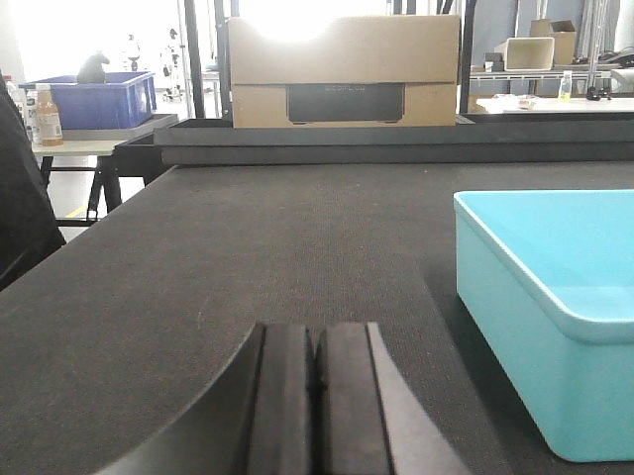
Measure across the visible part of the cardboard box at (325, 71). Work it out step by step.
Actual span ≈ 50.7 cm
Opposite edges: (231, 72), (457, 70)
Span in the image = sqrt((457 - 231)^2 + (72 - 70)^2) = 226 px
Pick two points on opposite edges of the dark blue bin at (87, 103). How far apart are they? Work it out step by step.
Actual span ≈ 16.6 cm
Opposite edges: (87, 82), (89, 129)
Span in the image = sqrt((89 - 87)^2 + (129 - 82)^2) = 47 px
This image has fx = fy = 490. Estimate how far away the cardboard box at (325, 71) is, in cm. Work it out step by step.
Distance = focal length * actual span / span in the image = 490 * 50.7 / 226 = 109.9 cm
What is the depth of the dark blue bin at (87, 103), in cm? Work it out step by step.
Distance = focal length * actual span / span in the image = 490 * 16.6 / 47 = 173.1 cm
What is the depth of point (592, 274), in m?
0.484
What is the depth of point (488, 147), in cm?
105.3
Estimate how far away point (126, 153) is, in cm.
162.1
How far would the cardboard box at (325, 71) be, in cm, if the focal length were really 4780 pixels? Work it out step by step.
Distance = focal length * actual span / span in the image = 4780 * 50.7 / 226 = 1072.3 cm
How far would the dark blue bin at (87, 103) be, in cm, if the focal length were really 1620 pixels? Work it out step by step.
Distance = focal length * actual span / span in the image = 1620 * 16.6 / 47 = 572.2 cm
